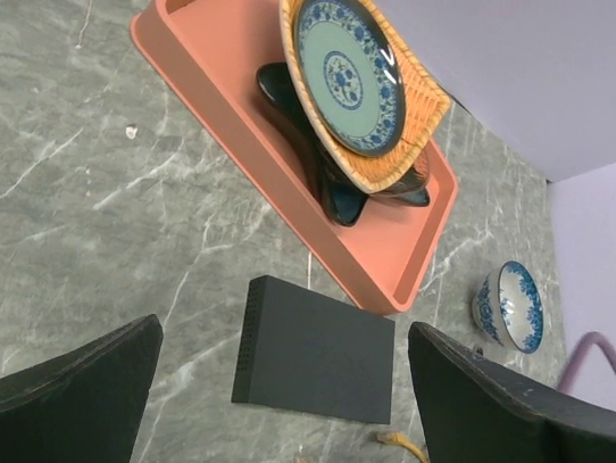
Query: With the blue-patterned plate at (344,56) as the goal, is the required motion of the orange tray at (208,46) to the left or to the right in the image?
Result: Right
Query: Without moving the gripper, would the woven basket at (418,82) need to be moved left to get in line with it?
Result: Yes
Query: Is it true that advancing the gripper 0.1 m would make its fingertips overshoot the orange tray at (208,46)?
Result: No
